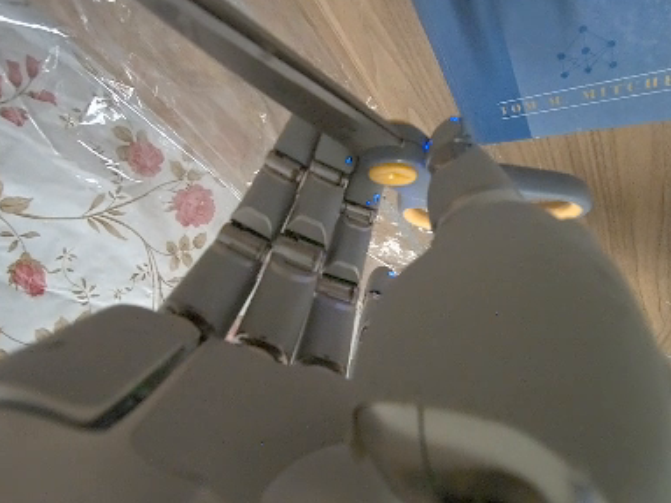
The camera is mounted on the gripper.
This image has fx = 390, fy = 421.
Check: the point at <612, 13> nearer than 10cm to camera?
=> no
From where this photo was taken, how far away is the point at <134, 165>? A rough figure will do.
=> It's roughly 55cm from the lens.
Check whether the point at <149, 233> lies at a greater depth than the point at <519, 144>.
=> yes
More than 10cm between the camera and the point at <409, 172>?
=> yes
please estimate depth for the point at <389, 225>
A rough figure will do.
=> I'd say 53cm.
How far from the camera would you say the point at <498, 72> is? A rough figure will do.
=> Maybe 25cm.
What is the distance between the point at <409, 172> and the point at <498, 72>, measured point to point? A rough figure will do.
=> About 16cm apart.
